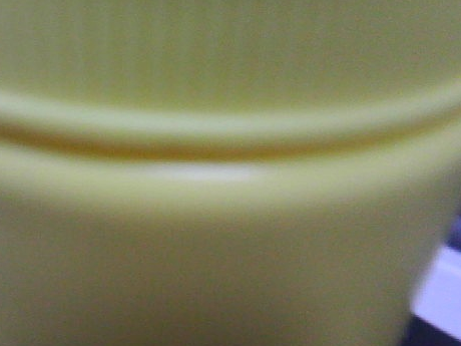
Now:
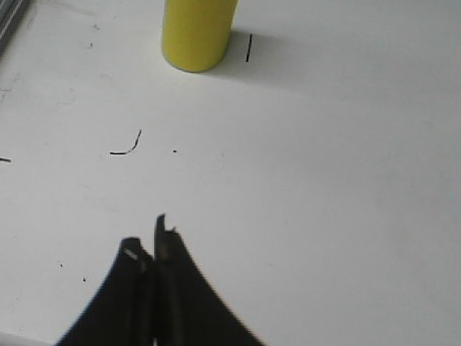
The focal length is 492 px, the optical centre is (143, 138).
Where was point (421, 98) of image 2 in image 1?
out of view
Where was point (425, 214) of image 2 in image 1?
out of view
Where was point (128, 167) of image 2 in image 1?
out of view
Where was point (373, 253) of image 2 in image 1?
out of view
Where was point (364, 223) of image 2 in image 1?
out of view
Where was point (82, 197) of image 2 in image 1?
out of view
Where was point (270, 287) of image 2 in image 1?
out of view
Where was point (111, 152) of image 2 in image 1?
out of view
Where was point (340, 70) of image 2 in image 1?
out of view
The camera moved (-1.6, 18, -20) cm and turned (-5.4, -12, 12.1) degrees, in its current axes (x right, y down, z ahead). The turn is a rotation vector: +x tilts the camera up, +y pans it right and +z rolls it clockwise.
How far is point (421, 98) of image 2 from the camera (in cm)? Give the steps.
Same point in image 1: out of view, so can't triangulate
Estimated depth ≈ 47.1 cm
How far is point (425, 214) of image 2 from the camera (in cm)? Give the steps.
Same point in image 1: out of view, so can't triangulate
Estimated depth ≈ 40.7 cm
